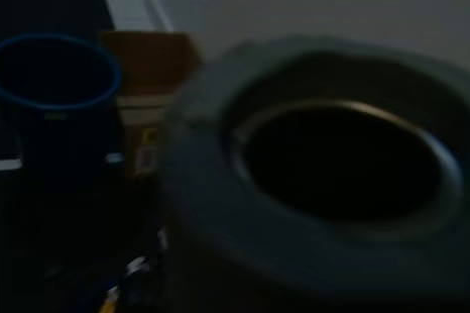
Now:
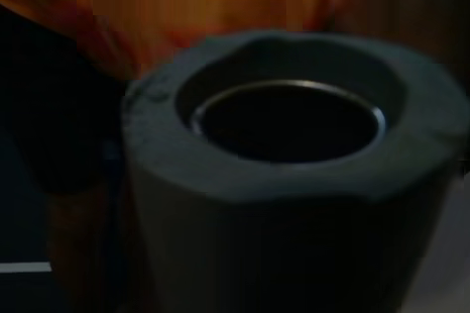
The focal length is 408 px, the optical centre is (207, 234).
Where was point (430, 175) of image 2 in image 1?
on the gripper
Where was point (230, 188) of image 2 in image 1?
moved
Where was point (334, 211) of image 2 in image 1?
on the gripper
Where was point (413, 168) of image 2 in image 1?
on the gripper
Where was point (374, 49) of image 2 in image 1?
on the gripper
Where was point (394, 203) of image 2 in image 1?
on the gripper
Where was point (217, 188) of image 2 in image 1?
moved
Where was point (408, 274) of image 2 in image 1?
on the gripper
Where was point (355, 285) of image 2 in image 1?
on the gripper
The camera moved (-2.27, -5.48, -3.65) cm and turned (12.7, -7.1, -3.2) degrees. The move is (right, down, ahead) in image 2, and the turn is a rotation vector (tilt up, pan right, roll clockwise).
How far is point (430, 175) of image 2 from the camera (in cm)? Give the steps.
Same point in image 1: it moves with the camera, so can't triangulate
Estimated depth: about 4.0 cm
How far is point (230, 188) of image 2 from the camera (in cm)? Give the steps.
Same point in image 1: it moved, so can't triangulate
Estimated depth: about 3.9 cm
